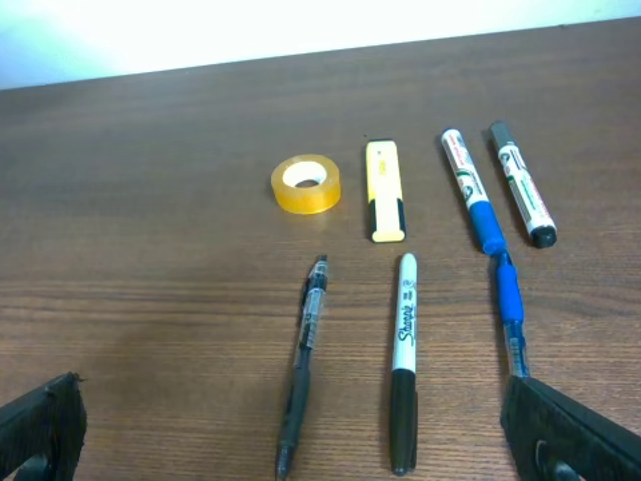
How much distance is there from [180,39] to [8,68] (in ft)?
0.88

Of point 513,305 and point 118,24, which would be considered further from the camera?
point 118,24

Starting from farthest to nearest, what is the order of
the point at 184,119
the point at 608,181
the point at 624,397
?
the point at 184,119
the point at 608,181
the point at 624,397

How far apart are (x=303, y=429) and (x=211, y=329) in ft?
0.29

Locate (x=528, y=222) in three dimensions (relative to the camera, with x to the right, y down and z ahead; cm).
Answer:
(13.7, -1.2, 29.4)

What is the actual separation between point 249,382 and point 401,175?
209 mm

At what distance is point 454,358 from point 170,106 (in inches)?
16.98

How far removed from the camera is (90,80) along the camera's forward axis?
1.967ft

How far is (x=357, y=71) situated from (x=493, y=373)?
392 millimetres

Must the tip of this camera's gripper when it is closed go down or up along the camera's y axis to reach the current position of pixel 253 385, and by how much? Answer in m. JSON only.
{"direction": "down", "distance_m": 0.048}

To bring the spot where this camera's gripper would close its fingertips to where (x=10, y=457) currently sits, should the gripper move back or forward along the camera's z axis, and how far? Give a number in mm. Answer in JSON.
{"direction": "back", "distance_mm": 27}

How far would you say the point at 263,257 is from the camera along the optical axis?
31.4 centimetres

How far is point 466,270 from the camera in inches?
11.24

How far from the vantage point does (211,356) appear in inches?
10.23

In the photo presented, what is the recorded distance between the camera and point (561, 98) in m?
0.42

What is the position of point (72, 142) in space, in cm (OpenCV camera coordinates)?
(-28.2, -11.2, 47.5)

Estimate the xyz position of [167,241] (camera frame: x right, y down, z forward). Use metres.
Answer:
(-0.122, 0.001, 0.338)

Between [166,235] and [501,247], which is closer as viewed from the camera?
[501,247]

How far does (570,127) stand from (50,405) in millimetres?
426

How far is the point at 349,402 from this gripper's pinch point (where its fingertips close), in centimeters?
14.7

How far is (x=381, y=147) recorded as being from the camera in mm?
367

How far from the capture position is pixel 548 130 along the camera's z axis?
385mm

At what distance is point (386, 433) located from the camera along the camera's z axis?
218 mm

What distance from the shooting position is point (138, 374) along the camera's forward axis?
0.837 ft

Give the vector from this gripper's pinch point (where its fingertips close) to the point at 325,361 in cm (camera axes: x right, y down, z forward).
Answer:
(0.8, 3.5, 15.5)

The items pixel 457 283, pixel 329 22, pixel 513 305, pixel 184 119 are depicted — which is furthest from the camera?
pixel 329 22

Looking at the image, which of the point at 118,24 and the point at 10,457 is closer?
the point at 10,457
